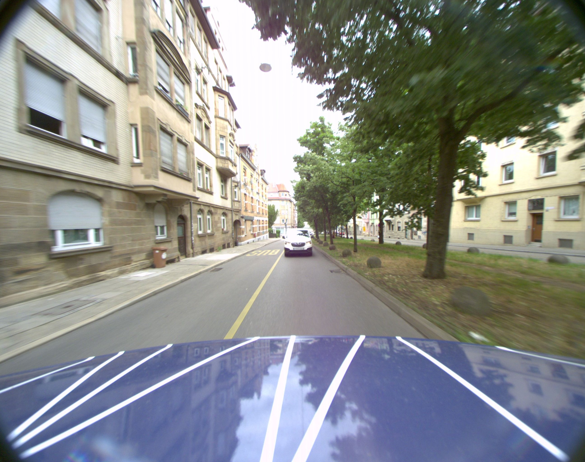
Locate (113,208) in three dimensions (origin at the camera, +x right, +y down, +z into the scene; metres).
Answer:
(-6.35, -0.88, 7.23)

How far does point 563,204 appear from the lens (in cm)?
1442

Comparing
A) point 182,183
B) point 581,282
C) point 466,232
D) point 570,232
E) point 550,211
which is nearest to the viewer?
point 581,282

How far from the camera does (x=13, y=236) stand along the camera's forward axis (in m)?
4.66

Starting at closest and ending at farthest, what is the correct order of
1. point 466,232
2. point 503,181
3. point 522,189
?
point 522,189 < point 503,181 < point 466,232

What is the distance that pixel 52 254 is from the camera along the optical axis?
5586 millimetres

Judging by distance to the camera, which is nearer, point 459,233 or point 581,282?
point 581,282

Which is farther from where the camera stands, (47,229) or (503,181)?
(503,181)

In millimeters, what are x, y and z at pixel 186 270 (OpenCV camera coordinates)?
(-4759, 1668, 9164)

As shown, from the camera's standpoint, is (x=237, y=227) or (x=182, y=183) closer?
(x=182, y=183)

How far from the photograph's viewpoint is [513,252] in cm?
1517

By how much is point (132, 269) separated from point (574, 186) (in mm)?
25857

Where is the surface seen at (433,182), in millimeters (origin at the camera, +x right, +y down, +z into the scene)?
(4845, -1750, 7094)

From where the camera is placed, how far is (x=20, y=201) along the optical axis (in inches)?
188

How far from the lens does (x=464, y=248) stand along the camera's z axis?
19354mm

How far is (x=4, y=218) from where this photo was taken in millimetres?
4531

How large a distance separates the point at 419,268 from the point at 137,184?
36.7ft

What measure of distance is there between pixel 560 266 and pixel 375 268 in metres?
6.32

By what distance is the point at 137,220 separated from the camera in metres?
8.34

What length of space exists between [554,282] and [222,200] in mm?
18560

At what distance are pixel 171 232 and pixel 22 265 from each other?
232 inches

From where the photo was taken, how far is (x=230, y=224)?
20073 millimetres

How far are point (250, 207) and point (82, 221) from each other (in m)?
22.0
